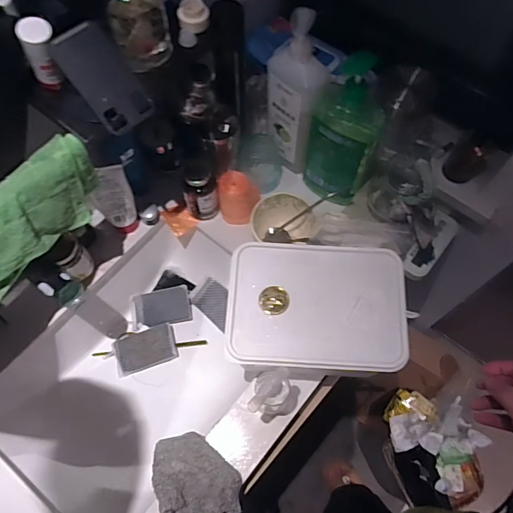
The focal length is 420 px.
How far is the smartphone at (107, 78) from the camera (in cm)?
49.6
